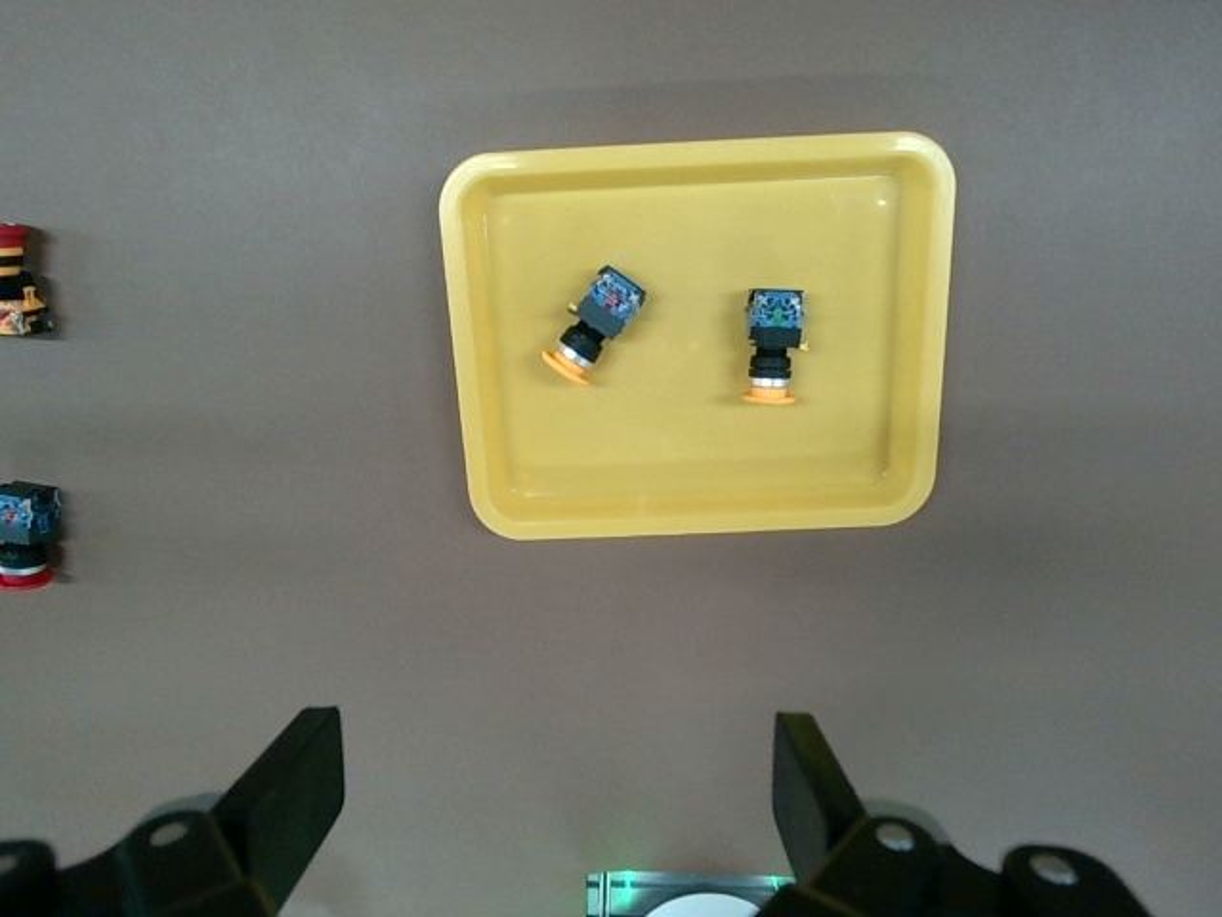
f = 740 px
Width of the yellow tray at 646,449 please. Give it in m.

0.333 meters.

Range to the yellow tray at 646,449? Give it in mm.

552 millimeters.

